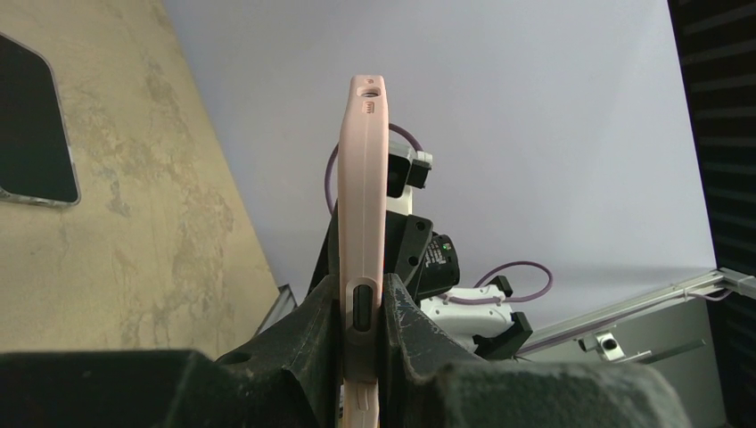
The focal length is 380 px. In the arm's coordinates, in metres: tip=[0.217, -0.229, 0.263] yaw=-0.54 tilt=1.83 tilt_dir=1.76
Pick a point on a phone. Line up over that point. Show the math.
Phone: pixel (37, 169)
Going straight down, the gripper lands: left of the image
Error right in the image ≈ -0.148 m (measured parallel to the ground, though from here the point appears right of the landing spot)
Error up in the image ≈ 0.169 m
Image right, in the arm's axes = (cos(yaw), sin(yaw)) = (cos(-0.54), sin(-0.54)) = (0.858, -0.514)
Image up, in the arm's axes = (-sin(yaw), cos(yaw)) = (0.514, 0.858)
Move = error right · image right + error up · image up = -0.148 · (0.858, -0.514) + 0.169 · (0.514, 0.858) = (-0.040, 0.221) m
New position = tip + move = (0.217, -0.229) + (-0.040, 0.221) = (0.177, -0.008) m
Length of the move = √((-0.040)² + 0.221²) = 0.225 m
Lined up before moving (within 0.02 m)? 0.225 ≥ 0.02, so no
